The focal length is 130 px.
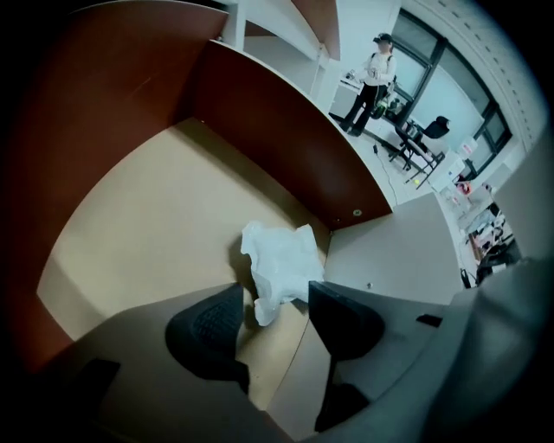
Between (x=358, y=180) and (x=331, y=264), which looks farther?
(x=331, y=264)

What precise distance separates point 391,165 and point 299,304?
2.31 meters

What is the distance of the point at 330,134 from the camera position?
112mm

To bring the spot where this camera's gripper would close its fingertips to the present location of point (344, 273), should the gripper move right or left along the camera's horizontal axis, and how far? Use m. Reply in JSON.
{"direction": "right", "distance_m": 0.083}

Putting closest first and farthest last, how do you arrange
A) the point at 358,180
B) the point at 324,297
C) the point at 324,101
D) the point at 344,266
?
the point at 324,297 < the point at 358,180 < the point at 344,266 < the point at 324,101

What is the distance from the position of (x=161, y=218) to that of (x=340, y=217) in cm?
23.1

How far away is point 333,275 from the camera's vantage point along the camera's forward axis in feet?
0.55

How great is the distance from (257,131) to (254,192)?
0.08 metres

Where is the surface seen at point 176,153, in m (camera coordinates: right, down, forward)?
(-0.117, -0.078, 0.121)

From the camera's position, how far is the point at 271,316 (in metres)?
0.10

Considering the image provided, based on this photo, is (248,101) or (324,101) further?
(324,101)

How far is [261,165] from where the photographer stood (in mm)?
176

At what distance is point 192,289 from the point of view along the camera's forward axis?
10.2 centimetres

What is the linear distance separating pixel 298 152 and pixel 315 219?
0.11 m

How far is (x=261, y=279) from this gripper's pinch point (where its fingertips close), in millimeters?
23

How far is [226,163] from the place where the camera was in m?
0.15

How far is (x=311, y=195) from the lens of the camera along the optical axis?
0.19m

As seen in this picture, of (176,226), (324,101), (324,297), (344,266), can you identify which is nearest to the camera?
(324,297)

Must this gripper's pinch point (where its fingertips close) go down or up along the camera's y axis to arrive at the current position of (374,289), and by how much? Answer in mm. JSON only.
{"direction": "down", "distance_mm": 22}

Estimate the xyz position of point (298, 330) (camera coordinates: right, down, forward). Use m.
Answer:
(0.028, 0.143, 0.139)

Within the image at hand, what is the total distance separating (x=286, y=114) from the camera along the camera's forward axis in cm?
11.2

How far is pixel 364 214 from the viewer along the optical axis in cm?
16.8

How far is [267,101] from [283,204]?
127mm

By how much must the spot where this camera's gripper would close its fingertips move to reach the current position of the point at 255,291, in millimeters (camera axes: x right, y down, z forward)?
(-30, 25, 22)

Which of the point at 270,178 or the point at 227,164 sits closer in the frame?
the point at 227,164

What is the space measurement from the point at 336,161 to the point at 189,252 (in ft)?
0.59

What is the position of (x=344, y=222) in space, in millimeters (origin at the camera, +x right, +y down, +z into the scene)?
(110, 4, 198)
